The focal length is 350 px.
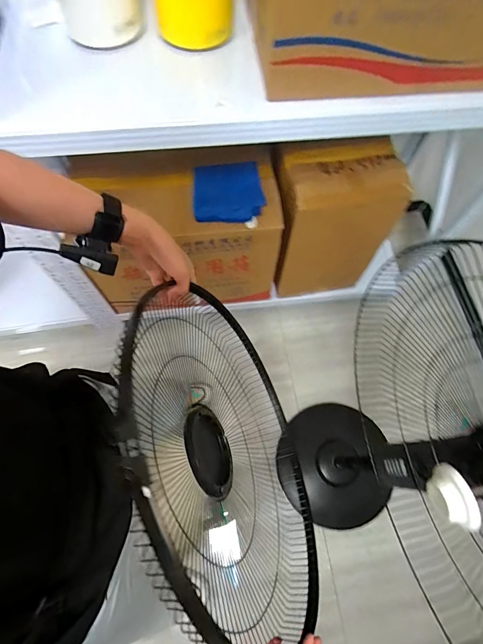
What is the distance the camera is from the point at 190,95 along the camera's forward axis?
2.700 ft

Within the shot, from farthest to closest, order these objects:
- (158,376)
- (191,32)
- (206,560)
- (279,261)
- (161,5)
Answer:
1. (279,261)
2. (191,32)
3. (161,5)
4. (158,376)
5. (206,560)

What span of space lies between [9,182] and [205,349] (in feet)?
1.261

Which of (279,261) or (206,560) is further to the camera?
(279,261)

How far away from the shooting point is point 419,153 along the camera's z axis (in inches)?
51.75

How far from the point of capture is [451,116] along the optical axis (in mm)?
652

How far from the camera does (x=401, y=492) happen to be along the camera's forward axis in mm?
1050

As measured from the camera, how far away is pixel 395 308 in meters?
0.483

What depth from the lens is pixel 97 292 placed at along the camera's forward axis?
3.955 ft

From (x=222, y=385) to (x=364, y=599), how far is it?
3.487 feet

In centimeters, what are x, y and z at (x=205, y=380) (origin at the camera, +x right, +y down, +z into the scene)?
(-6.3, 10.1, 61.6)

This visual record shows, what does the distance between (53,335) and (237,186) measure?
1.008 metres

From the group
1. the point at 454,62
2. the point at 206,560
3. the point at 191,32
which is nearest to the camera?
the point at 206,560

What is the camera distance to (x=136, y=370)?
0.423 metres

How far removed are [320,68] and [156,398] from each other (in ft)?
1.969

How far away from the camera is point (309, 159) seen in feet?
3.089

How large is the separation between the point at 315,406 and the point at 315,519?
0.388 m

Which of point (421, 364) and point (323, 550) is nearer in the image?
point (421, 364)

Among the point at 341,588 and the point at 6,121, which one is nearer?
the point at 6,121

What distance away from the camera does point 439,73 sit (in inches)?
24.74

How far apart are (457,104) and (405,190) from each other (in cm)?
29.5

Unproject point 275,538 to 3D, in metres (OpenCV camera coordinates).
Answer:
(0.057, 0.358, 0.587)

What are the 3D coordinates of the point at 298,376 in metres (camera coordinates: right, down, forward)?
(0.232, 0.221, 1.449)
